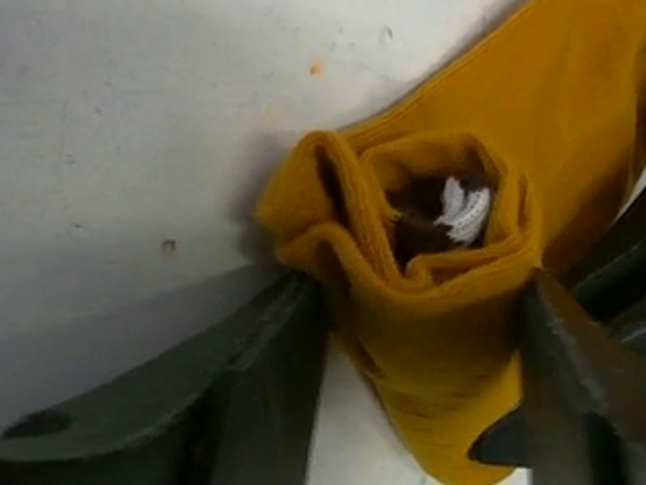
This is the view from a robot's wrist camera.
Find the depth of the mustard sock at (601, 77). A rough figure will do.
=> Around 21 cm
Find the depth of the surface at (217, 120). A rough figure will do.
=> Around 14 cm
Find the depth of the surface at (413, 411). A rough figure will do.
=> Around 16 cm
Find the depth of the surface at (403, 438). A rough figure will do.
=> Around 18 cm
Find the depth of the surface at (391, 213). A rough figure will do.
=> Around 15 cm
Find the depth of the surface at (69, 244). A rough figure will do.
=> Around 12 cm
